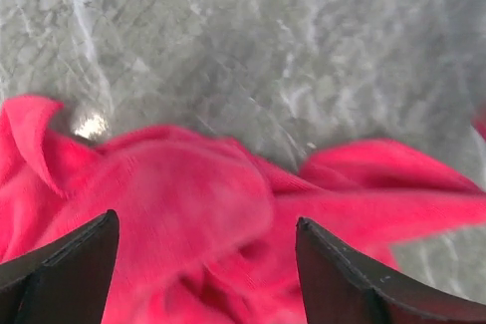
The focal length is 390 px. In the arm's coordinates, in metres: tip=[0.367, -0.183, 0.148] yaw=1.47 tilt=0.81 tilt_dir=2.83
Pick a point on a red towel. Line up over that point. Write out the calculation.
Red towel: at (208, 212)
Going straight down, the gripper lands at: (183, 194)
Error right in the image: about 0.014 m
Error up in the image: about -0.011 m
Image right, in the arm's axes = (cos(yaw), sin(yaw)) = (cos(1.47), sin(1.47)) = (0.101, 0.995)
Image up, in the arm's axes = (-sin(yaw), cos(yaw)) = (-0.995, 0.101)
Move = error right * image right + error up * image up = 0.014 * (0.101, 0.995) + (-0.011) * (-0.995, 0.101) = (0.012, 0.013) m
Target = tip + move = (0.367, -0.183) + (0.012, 0.013) = (0.379, -0.170) m
Length of the move = sqrt(0.012^2 + 0.013^2) = 0.018 m
Lined up before moving (within 0.02 m)? 0.018 < 0.02, so yes
